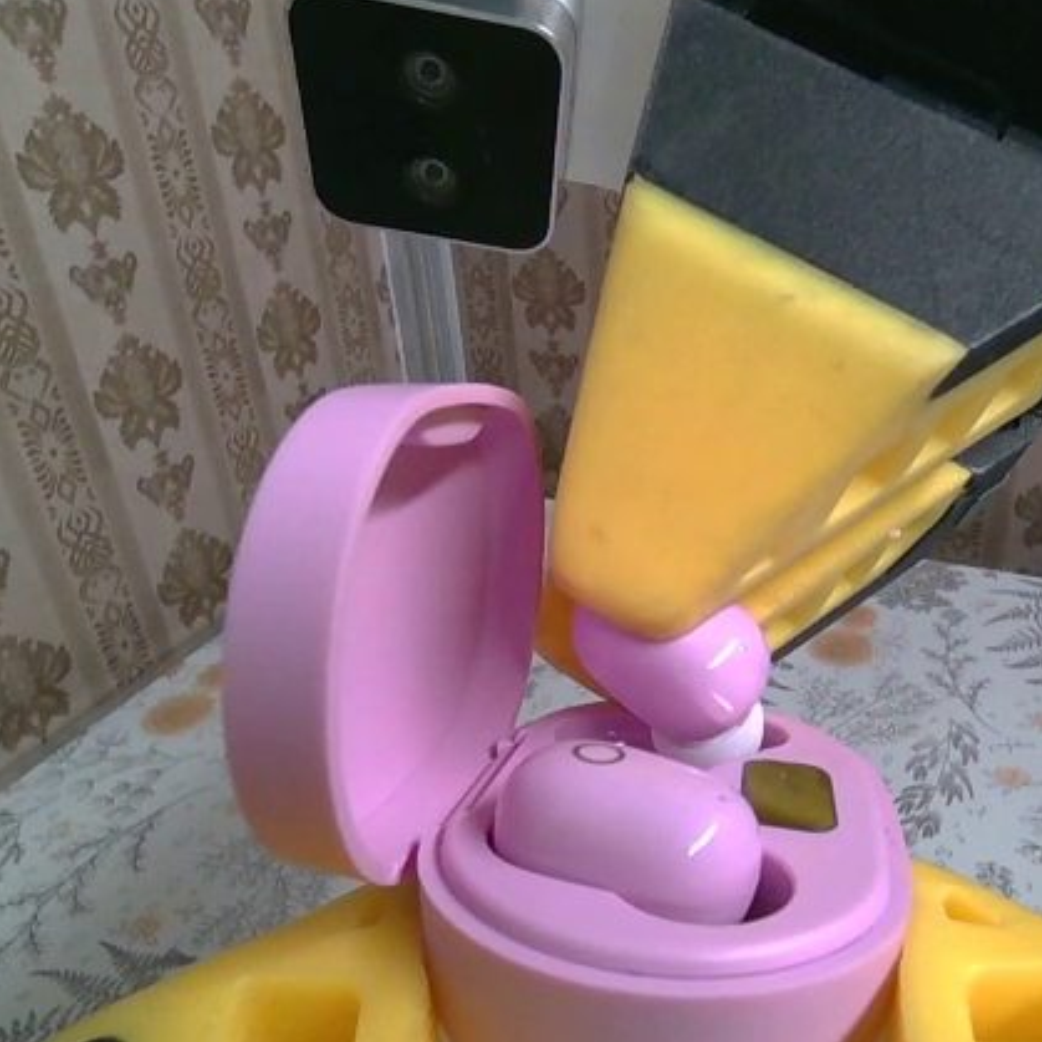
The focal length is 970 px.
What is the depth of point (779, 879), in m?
0.074
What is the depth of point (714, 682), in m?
0.093
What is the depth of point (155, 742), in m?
0.559
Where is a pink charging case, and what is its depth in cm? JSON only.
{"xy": [630, 1028], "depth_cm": 6.1}
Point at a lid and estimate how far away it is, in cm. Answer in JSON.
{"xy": [381, 605], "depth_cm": 8.5}
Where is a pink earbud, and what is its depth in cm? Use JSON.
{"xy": [625, 821], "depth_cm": 6.9}
